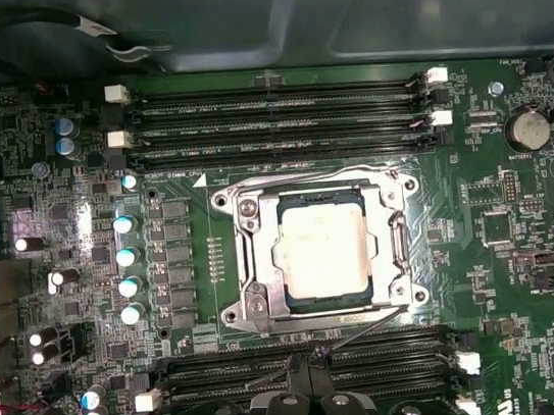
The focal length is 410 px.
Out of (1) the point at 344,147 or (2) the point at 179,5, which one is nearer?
(2) the point at 179,5

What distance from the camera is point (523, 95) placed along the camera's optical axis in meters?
0.213

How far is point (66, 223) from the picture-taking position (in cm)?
19.0

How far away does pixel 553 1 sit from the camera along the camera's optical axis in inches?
6.34

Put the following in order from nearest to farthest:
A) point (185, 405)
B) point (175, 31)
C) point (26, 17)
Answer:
point (26, 17)
point (175, 31)
point (185, 405)

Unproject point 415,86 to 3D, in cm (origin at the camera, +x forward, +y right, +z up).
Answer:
(19.8, 6.8, 6.0)

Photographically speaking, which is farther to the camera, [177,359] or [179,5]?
[177,359]

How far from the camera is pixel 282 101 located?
201 mm

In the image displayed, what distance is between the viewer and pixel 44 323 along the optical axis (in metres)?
0.187

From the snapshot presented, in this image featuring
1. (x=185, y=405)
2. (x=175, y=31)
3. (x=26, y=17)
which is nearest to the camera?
(x=26, y=17)

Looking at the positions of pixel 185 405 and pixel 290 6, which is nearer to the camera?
pixel 290 6

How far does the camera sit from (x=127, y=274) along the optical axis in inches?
7.53

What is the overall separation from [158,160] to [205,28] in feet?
0.206

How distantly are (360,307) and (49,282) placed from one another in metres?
0.146

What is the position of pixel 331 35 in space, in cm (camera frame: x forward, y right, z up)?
(17.7, 2.4, 7.5)

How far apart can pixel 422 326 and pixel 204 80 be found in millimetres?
164

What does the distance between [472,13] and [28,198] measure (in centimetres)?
21.2

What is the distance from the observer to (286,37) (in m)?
0.177

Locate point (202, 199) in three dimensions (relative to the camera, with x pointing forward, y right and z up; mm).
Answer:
(196, -36, 4)

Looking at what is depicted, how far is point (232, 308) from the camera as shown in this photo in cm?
19.3

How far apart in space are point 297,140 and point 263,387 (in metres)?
0.120

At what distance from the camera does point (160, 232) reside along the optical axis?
193mm

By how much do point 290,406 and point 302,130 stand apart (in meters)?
0.130
